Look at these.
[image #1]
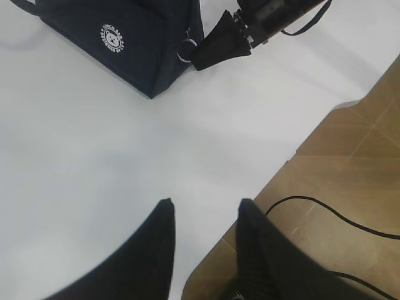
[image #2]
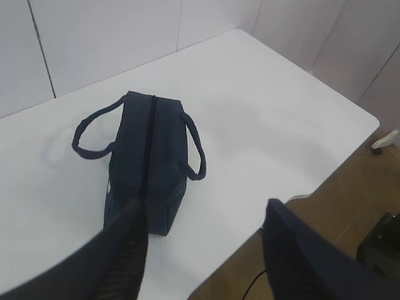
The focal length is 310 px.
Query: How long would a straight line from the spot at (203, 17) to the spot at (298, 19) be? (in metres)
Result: 0.545 m
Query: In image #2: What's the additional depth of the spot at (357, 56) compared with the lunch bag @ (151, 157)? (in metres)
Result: 1.115 m
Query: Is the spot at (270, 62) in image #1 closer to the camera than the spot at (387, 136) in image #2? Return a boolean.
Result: true
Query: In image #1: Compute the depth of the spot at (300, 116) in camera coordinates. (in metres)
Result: 0.436 m
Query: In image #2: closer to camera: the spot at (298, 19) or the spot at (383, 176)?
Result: the spot at (298, 19)
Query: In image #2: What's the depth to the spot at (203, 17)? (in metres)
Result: 0.952 m
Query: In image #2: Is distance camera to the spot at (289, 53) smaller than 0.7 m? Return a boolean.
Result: false
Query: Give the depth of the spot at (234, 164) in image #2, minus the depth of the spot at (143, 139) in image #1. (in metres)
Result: 0.326 m
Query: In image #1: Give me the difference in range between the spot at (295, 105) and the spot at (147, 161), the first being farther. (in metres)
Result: 0.060 m
